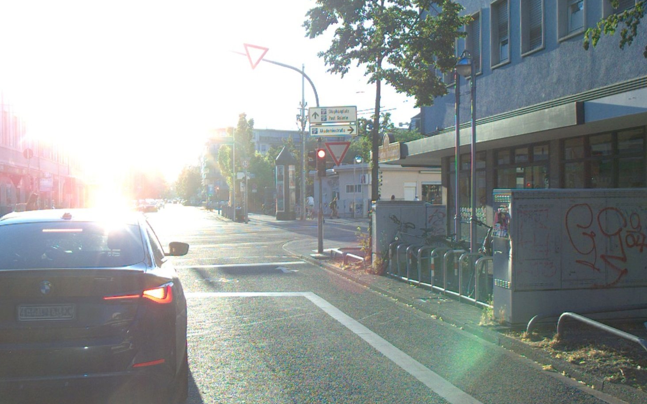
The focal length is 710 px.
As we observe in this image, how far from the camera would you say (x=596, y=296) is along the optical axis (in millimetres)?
9143

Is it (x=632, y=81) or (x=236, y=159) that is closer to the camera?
(x=632, y=81)

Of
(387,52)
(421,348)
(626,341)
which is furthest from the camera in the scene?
(387,52)

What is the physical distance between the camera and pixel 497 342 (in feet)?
27.4

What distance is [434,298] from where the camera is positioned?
37.3ft

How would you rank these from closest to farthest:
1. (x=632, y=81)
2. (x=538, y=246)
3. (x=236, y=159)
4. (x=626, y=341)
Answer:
(x=626, y=341) < (x=538, y=246) < (x=632, y=81) < (x=236, y=159)

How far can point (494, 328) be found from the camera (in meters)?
8.71

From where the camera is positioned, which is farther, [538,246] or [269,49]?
[269,49]

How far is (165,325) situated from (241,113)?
180 ft

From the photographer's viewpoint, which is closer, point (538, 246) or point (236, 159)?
point (538, 246)

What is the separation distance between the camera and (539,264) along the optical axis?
895 cm

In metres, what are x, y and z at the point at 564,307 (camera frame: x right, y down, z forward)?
(3.02, 1.27, 9.06)

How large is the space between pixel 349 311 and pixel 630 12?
211 inches

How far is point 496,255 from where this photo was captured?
30.9ft

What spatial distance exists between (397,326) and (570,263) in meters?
2.29

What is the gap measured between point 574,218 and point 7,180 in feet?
137

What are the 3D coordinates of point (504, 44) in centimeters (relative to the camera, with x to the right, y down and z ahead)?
(515, -428, 2054)

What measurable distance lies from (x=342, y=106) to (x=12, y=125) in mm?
31840

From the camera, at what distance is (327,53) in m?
16.1

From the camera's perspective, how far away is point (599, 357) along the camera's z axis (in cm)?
688

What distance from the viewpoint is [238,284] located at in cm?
1358

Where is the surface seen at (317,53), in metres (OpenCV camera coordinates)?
(-0.14, -3.21, 16.20)

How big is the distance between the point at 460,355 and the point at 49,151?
57.7 metres
